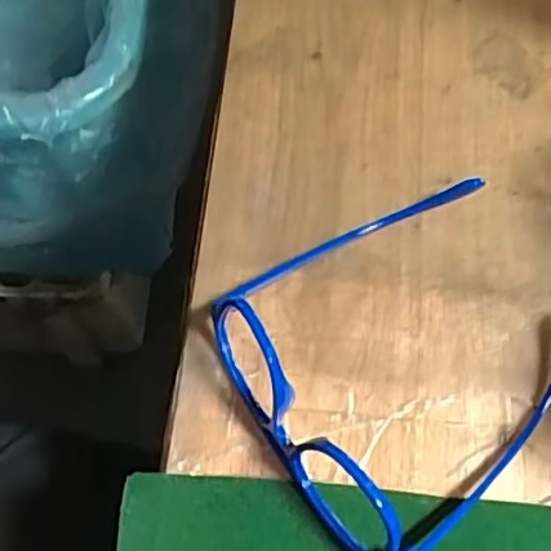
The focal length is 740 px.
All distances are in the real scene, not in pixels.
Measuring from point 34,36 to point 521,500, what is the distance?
2.623 ft

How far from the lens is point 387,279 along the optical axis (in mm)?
326

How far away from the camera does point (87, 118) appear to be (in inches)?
20.42

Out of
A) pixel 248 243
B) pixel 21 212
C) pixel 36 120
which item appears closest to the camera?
pixel 248 243

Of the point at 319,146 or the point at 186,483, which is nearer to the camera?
the point at 186,483

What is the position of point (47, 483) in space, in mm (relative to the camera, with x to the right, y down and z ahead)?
(-128, 117, 429)

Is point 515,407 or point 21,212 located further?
point 21,212

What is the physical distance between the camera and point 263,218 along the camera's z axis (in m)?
0.349

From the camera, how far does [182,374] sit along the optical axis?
1.035 ft

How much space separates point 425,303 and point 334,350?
4.5cm

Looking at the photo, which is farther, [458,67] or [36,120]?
[36,120]

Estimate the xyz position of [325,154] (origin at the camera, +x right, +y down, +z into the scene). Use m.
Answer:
(0.024, -0.059, 0.354)

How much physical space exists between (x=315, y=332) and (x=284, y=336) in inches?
0.54

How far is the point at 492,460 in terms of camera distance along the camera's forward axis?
28.8 centimetres

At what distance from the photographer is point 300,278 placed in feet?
1.078

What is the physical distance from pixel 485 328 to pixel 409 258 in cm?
4.5

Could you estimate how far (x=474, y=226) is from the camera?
1.091 feet

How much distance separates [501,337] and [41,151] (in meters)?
0.357

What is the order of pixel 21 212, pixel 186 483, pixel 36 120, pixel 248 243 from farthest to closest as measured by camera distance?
pixel 21 212, pixel 36 120, pixel 248 243, pixel 186 483

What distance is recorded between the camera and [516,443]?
0.288 m

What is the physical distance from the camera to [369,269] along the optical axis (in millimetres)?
329

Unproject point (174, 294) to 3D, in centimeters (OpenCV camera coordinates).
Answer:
(-13.8, 2.6, 103.0)

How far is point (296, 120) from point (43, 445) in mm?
242
